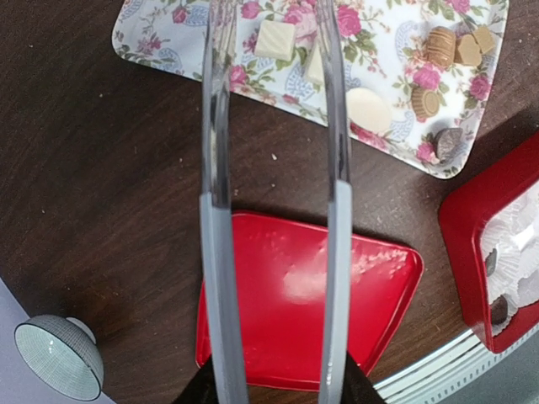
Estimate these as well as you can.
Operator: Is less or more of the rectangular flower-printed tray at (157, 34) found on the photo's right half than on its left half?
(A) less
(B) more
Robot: (A)
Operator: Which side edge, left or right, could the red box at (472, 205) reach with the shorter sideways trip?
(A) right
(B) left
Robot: (A)
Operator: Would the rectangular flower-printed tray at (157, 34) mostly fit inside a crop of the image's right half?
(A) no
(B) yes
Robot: (A)
